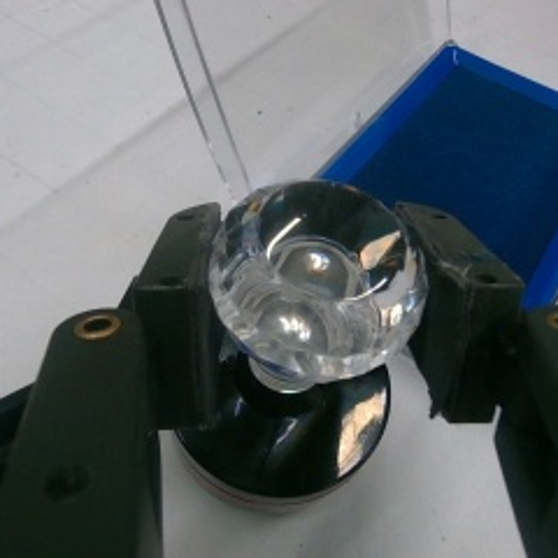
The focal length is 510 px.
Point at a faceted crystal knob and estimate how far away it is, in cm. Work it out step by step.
Location: (317, 273)
Edges: (216, 305), (419, 254)
Size in the image = √((419 - 216)² + (305 - 254)²) = 209 px
Actual size ≈ 4.0 cm
Depth = focal length · actual size / size in the image = 510 · 4.0 / 209 = 9.8 cm
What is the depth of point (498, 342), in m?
0.084
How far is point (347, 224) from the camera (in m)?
0.100
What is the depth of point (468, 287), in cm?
8.2
